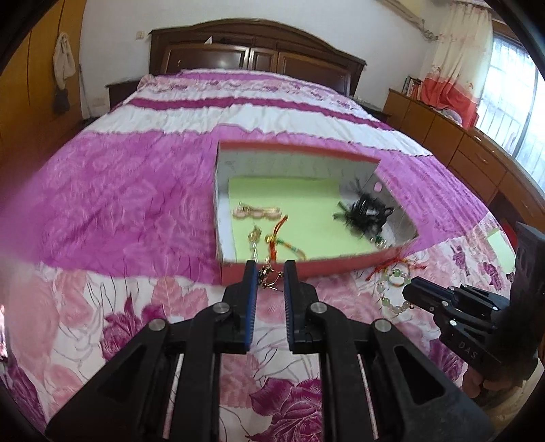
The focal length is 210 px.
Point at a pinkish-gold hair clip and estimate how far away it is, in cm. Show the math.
Pixel: (257, 212)
Opposite edges: (234, 209), (280, 216)
Apparent size = sqrt((280 - 234)**2 + (216 - 209)**2) = 47 px
Physical size ~ 6.5 cm
Distance = focal length * physical size / apparent size = 210 * 6.5 / 47 = 29.0 cm
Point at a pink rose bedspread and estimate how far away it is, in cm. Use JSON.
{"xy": [119, 203], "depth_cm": 24.2}
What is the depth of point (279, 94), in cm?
99.2
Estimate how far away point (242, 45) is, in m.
1.350
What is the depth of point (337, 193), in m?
0.359
